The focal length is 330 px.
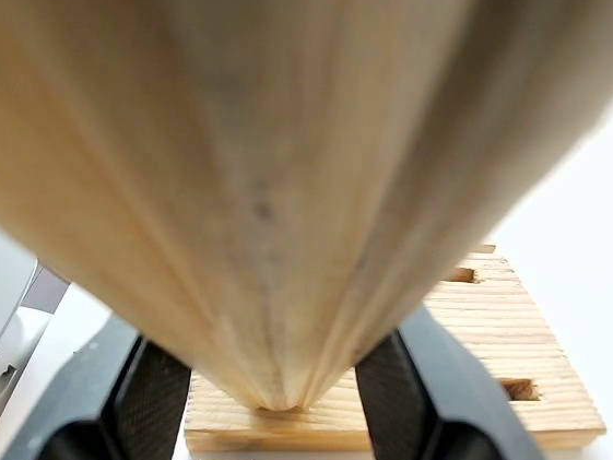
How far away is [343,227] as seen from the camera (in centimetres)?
4.7

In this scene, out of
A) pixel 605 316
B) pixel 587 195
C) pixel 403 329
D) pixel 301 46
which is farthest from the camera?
pixel 587 195

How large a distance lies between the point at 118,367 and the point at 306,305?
0.115ft

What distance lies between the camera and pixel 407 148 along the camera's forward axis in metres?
0.04

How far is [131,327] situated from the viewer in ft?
0.21

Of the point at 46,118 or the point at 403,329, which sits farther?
the point at 403,329

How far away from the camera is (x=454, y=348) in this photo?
0.06 meters

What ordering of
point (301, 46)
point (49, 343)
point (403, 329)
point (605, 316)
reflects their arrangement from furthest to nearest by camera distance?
point (605, 316) → point (49, 343) → point (403, 329) → point (301, 46)

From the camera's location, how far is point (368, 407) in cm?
7.3

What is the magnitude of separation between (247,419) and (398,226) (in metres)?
0.12

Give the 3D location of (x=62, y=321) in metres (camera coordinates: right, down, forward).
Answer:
(-0.169, 0.064, 0.216)

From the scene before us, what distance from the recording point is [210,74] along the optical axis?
40 mm

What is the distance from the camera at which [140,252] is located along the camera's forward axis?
4.6 centimetres

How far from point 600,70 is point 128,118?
0.198 feet

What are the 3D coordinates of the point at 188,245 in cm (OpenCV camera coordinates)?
(-1.7, 0.2, 4.6)

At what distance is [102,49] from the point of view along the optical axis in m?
0.04

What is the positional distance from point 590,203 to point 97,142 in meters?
0.46

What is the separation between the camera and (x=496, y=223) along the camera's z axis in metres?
0.06

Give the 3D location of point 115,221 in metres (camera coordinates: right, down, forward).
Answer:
(-0.026, -0.001, 0.043)

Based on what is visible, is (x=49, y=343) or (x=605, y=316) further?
(x=605, y=316)

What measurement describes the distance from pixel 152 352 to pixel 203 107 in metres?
0.05

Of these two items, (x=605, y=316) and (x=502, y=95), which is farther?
(x=605, y=316)

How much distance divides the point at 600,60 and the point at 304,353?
2.51 inches
